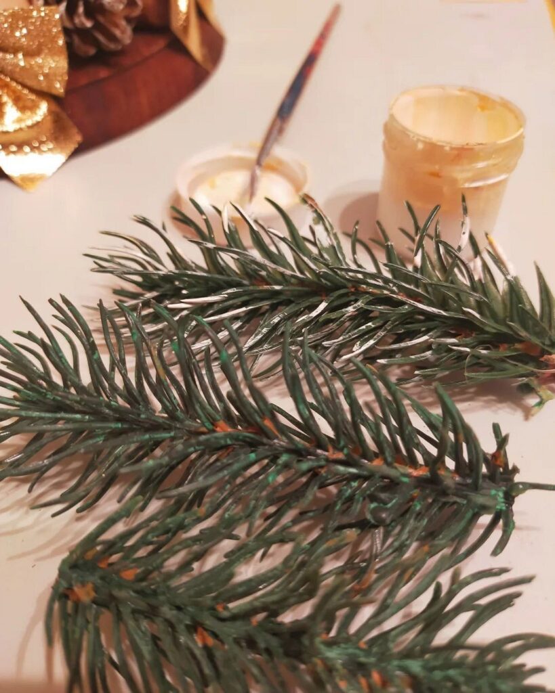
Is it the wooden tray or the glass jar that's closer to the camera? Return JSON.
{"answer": "glass jar"}

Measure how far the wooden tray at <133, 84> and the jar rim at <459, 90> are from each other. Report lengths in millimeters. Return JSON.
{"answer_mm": 106}

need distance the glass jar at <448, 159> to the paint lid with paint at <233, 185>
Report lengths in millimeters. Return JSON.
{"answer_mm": 74}

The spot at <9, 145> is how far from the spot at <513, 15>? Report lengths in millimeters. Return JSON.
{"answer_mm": 221}

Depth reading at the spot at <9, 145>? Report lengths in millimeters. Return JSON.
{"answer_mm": 274}

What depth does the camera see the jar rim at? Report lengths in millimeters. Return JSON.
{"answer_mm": 254}

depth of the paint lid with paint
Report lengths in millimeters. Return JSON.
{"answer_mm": 277}

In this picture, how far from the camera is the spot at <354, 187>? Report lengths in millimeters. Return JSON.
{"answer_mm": 281}

